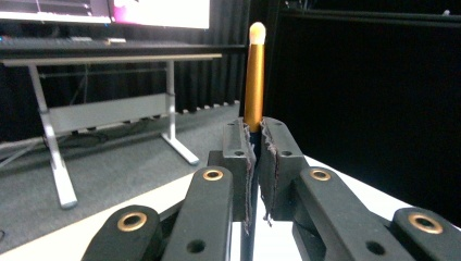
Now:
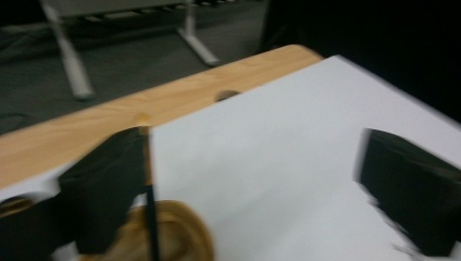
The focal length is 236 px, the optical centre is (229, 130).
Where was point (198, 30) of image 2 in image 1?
[181, 134]
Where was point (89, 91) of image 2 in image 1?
[75, 199]
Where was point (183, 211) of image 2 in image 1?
out of view
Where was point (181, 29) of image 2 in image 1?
[165, 134]
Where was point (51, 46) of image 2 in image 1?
[39, 157]
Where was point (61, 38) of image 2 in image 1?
[54, 151]
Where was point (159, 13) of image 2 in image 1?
[145, 122]
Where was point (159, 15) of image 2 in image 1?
[145, 124]
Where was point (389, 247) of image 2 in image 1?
out of view
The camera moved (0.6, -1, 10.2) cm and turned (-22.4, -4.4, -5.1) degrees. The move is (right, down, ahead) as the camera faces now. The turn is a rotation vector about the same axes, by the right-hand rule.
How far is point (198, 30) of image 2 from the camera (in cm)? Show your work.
Match in image 1: (181, 134)
Lens distortion: small
Without the rotation = (181, 134) rotated by (22.4, 4.4, 5.1) degrees = (201, 34)
Disparity in y = 34 - 30 = 4 px, too small to triangulate
Estimated depth: about 173.4 cm
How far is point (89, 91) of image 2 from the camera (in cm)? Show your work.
Match in image 1: (75, 199)
Lens distortion: small
Without the rotation = (75, 199) rotated by (22.4, 4.4, 5.1) degrees = (102, 92)
Disparity in x = 102 - 89 = 13 px
Pixels from centre = 102 - 229 = -127 px
Depth = (focal length * move right - pixels from centre * move ahead) / disparity = (236 * 0.6 - (-127) * 10.2) / 13 = (141.6 - (-1295.4)) / 13 = 1437 / 13 = 110.5 cm
